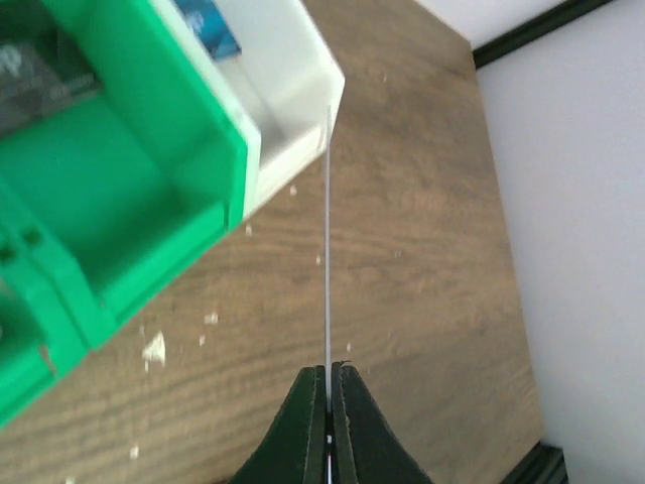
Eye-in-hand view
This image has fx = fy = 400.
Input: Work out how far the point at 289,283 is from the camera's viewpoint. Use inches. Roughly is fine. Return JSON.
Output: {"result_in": 13}
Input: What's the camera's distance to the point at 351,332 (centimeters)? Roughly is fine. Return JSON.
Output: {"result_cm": 37}
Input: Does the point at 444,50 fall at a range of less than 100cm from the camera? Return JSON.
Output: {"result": true}
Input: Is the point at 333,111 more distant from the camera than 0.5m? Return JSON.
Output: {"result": false}
